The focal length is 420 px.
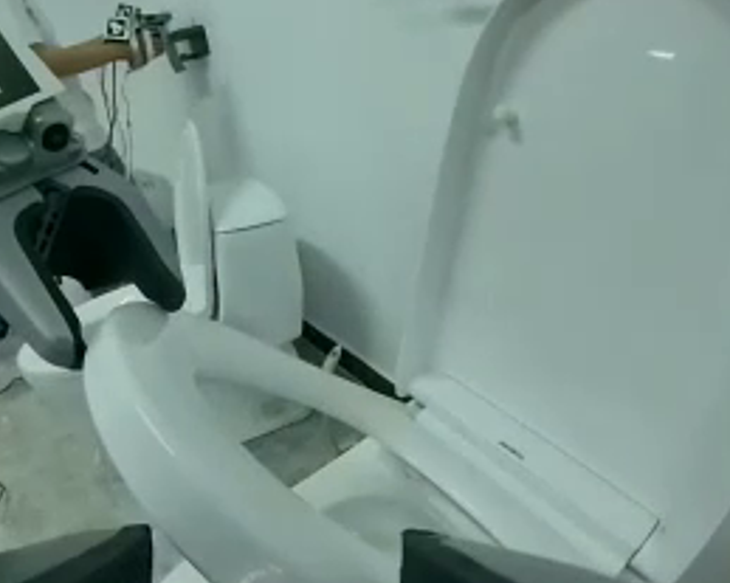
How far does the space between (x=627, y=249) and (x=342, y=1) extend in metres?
0.726

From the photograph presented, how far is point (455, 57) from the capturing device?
0.647m

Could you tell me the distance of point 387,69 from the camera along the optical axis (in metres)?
0.764

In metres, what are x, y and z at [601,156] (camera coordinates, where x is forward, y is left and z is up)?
(0.370, -0.216, 0.121)

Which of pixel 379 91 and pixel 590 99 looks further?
pixel 379 91

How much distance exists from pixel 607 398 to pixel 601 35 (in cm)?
33.2

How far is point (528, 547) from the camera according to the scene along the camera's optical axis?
0.394m

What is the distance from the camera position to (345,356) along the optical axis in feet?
4.209

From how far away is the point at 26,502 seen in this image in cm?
88.4

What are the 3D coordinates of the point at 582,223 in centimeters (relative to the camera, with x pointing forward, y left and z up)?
(39.9, -20.7, 6.4)

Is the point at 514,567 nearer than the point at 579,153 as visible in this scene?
Yes

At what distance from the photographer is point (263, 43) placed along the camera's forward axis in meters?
1.038

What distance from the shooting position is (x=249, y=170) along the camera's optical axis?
1.373 m

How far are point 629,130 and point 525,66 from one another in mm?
121

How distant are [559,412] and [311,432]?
0.817 meters

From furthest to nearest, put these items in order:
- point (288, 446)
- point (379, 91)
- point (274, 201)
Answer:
1. point (288, 446)
2. point (274, 201)
3. point (379, 91)

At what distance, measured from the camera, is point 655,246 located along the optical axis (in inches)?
13.75

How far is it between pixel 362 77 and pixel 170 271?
0.728m

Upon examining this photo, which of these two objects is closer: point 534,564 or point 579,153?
point 534,564

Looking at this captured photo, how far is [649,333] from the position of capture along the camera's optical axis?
0.365 metres

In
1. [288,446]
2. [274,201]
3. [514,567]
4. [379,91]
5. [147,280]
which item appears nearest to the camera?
[514,567]

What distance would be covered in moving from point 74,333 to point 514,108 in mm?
436

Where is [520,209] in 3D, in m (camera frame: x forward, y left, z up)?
(0.447, -0.163, 0.085)
